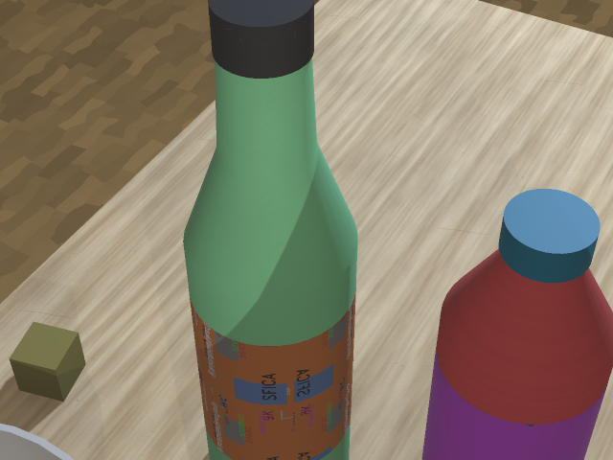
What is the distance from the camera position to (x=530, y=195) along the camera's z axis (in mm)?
334

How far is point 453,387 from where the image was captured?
35.9 cm

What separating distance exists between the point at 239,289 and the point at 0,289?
1.264 meters

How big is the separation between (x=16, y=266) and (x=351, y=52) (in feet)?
3.301

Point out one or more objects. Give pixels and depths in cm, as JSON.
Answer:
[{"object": "cube", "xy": [48, 361], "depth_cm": 46.4}]

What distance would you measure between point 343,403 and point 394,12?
0.387 meters

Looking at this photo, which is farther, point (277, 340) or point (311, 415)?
point (311, 415)

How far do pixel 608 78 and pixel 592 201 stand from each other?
122 mm

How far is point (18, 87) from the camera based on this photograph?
6.190ft

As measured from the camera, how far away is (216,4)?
290 mm

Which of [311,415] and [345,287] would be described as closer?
[345,287]

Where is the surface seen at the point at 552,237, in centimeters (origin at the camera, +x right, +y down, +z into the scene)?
(7.6, 0.2, 32.0)

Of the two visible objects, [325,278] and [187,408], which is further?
[187,408]

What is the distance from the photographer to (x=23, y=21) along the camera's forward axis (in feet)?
6.717

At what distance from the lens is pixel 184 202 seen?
22.62 inches

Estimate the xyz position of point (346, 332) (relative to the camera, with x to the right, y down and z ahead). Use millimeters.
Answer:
(14, 36, 369)

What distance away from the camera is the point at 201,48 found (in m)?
1.976

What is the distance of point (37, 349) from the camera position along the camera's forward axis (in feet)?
1.539
